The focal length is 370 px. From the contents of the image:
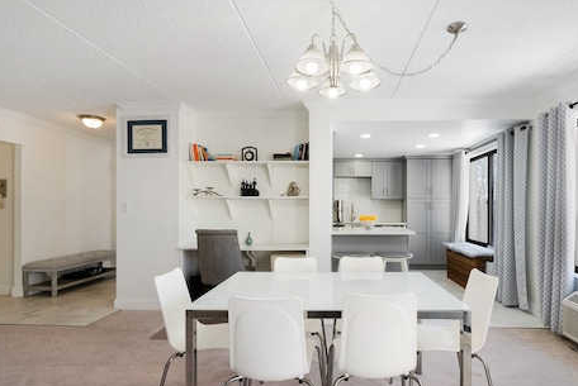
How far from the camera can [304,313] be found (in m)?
1.65

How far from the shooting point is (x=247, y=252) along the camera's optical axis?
4.59 meters

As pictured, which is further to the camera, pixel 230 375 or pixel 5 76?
pixel 5 76

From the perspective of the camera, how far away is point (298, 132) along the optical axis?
485 cm

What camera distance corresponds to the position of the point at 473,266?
16.3 ft

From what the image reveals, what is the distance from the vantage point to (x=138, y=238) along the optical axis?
462 cm

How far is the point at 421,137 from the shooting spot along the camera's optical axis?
5.18 m

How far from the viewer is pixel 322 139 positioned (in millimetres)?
4264

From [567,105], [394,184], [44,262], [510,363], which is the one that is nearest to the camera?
[510,363]

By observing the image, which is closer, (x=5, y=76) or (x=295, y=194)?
(x=5, y=76)

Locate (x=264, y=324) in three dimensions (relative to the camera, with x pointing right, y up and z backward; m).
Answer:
(-0.10, -0.56, -1.54)

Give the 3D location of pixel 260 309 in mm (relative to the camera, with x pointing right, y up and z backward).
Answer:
(-114, -491, -1539)

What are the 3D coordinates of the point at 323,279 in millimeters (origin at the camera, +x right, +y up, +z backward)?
(238, -574, -2398)

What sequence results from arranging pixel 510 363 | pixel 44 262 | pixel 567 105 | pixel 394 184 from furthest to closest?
pixel 394 184 > pixel 44 262 > pixel 567 105 > pixel 510 363

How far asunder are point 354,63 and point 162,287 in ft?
5.12

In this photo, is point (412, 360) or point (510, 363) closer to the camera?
point (412, 360)

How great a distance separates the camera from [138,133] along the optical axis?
4.67 metres

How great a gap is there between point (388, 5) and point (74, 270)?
5.94 m

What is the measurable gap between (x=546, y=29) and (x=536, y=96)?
1692 mm

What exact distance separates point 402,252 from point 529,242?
150cm

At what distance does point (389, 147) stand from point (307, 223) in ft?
7.55

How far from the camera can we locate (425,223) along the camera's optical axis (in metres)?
6.86

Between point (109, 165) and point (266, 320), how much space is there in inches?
251
